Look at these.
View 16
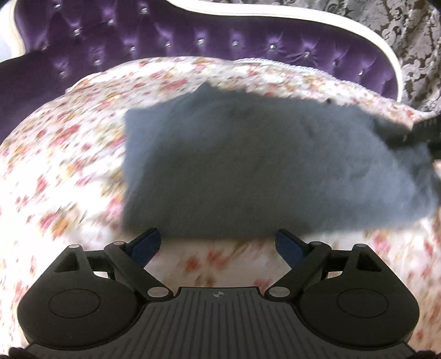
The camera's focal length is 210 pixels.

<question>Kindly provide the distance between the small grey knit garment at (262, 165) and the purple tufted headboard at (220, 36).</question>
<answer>16.9 inches.</answer>
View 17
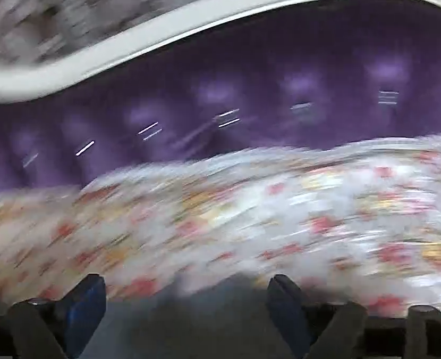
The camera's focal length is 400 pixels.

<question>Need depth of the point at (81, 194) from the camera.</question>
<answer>16.7 inches.</answer>
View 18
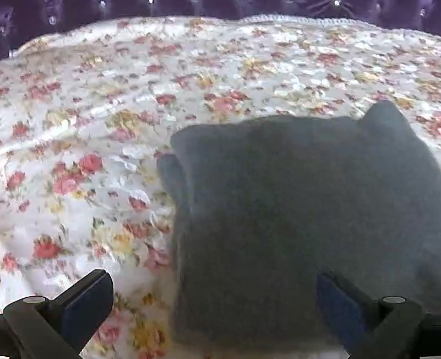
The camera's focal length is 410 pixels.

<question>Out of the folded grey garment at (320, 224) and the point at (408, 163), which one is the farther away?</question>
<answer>The point at (408, 163).</answer>
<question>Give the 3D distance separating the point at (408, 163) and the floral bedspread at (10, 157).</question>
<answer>14.3 inches.</answer>
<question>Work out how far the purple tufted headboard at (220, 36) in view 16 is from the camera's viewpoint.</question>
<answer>16.8 inches.</answer>
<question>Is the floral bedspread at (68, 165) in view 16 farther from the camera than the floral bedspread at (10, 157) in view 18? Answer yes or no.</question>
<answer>No.</answer>
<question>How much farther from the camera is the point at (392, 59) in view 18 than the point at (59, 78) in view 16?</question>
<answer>8.3 inches.</answer>
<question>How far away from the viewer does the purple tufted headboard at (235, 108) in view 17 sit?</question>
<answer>16.7 inches.</answer>
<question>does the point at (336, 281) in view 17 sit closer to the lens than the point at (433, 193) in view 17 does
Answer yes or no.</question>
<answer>Yes.</answer>
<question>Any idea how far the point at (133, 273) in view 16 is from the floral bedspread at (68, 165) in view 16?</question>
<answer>7.8 inches.</answer>
